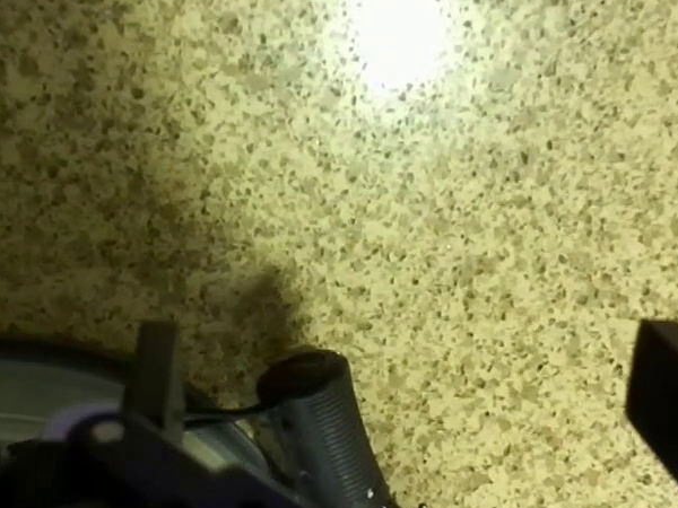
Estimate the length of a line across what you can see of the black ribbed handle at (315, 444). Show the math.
True size ≈ 3.0 cm
Endpoints: (284, 454), (364, 429)
Apparent size = √((364 - 284)² + (454 - 429)²) = 84 px
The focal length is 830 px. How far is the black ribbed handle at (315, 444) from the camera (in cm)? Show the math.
Depth = focal length · true size / apparent size = 830 · 3.0 / 84 = 29.6 cm
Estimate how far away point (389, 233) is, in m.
0.319
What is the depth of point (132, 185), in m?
0.305
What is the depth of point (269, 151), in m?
0.307
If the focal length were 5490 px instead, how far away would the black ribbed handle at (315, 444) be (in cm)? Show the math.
Depth = focal length · true size / apparent size = 5490 · 3.0 / 84 = 196.1 cm
